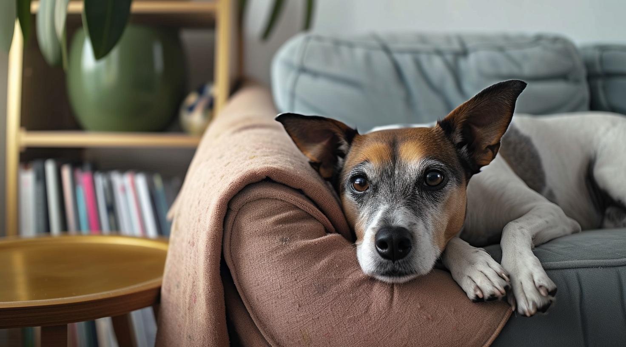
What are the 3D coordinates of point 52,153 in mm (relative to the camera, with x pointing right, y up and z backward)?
(-1258, 98, -2307)

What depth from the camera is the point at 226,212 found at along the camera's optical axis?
96cm

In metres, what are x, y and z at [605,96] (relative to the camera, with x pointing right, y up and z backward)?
(1.21, 0.32, -1.98)

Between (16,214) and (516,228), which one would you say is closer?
(516,228)

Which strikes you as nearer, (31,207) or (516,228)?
(516,228)

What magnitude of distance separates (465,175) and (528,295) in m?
0.37

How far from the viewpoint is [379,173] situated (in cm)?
113

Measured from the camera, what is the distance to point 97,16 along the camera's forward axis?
1199mm

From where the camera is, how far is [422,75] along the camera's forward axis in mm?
1938

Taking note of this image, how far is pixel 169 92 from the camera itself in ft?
7.18

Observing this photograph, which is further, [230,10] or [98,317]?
[230,10]

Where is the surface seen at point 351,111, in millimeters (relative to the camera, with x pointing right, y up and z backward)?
(151, 246, -1887)

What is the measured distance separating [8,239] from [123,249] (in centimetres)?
37

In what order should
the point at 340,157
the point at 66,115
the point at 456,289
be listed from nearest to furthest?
the point at 456,289
the point at 340,157
the point at 66,115

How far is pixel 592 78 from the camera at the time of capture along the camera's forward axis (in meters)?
2.02

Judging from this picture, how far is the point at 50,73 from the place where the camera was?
233cm

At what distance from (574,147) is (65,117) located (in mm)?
2365

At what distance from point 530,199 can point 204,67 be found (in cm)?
197

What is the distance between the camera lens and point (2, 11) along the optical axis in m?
1.05

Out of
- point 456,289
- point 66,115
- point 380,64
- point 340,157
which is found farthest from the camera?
point 66,115

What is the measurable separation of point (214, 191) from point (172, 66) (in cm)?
136

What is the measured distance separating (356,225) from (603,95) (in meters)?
1.46

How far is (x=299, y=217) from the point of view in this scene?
99 cm
